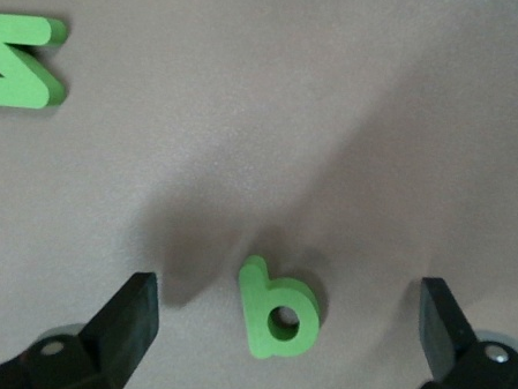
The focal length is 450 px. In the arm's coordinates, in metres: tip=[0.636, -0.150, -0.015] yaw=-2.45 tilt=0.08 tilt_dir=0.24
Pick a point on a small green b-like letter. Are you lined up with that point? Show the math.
Small green b-like letter: at (263, 294)
Where the gripper would land: (289, 298)
Error right in the picture ≈ -0.005 m
Error up in the picture ≈ 0.009 m
Picture right, in the arm's axes = (cos(yaw), sin(yaw)) = (cos(-2.45), sin(-2.45)) = (-0.770, -0.638)
Picture up, in the arm's axes = (-sin(yaw), cos(yaw)) = (0.638, -0.770)
Move = error right · picture right + error up · picture up = -0.005 · (-0.770, -0.638) + 0.009 · (0.638, -0.770) = (0.010, -0.004) m
New position = tip + move = (0.636, -0.150) + (0.010, -0.004) = (0.646, -0.154) m
Distance to move = √(0.010² + (-0.004)²) = 0.011 m
Lined up (within 0.02 m)? 0.011 < 0.02, so yes
